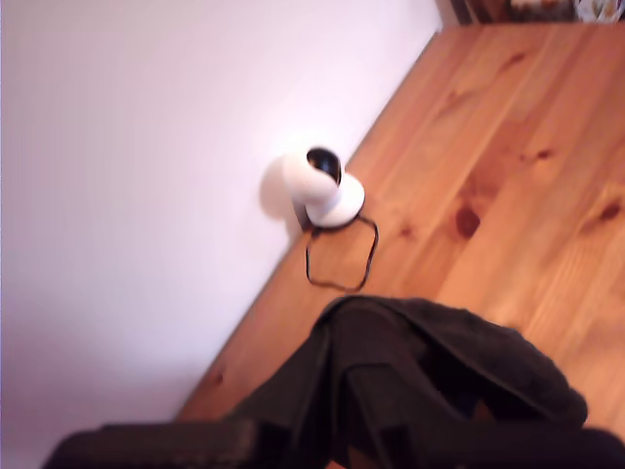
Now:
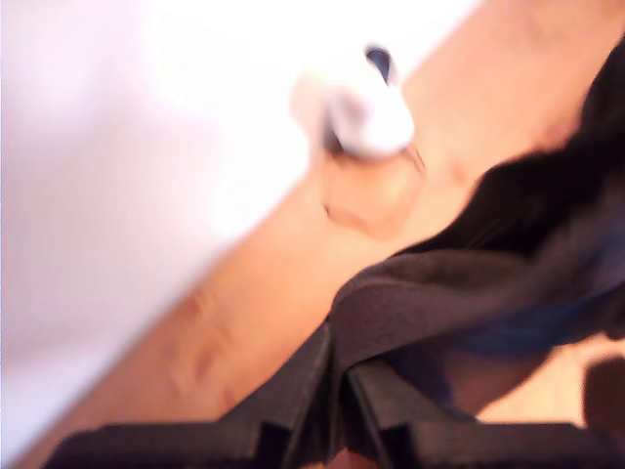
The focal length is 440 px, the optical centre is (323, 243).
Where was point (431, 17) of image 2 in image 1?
[364, 96]
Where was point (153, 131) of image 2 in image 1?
[158, 250]
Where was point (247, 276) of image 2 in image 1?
[255, 341]
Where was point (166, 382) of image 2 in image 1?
hidden
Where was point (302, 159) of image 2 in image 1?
[282, 235]
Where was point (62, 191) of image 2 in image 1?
[100, 312]
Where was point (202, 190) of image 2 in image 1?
[205, 281]
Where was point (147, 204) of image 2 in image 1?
[165, 304]
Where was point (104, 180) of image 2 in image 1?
[129, 295]
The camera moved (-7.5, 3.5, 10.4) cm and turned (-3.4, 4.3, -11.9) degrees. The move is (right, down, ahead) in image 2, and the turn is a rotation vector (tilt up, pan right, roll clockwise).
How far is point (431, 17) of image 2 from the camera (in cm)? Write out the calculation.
Same point in image 1: (364, 96)
Lens distortion: small
Without the rotation = (364, 96) rotated by (3.4, -4.3, 11.9) degrees = (364, 76)
Shift in x = 364 - 431 = -67 px
Pixels from centre = 364 - 323 = 41 px
Depth = (focal length * move right - pixels from centre * move ahead) / shift = (440 * (-7.5) - 41 * 10.4) / (-67) = (-3300 - 426.4) / (-67) = -3726.4 / (-67) = 55.6 cm
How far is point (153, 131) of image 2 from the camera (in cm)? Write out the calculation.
Same point in image 1: (158, 250)
Lens distortion: small
Without the rotation = (158, 250) rotated by (3.4, -4.3, 11.9) degrees = (124, 185)
Shift in y = 185 - 131 = 54 px
Pixels from centre = 185 - 243 = -58 px
Depth = (focal length * move down - pixels from centre * move ahead) / shift = (440 * 3.5 - (-58) * 10.4) / 54 = (1540 - (-603.2)) / 54 = 2143.2 / 54 = 39.7 cm
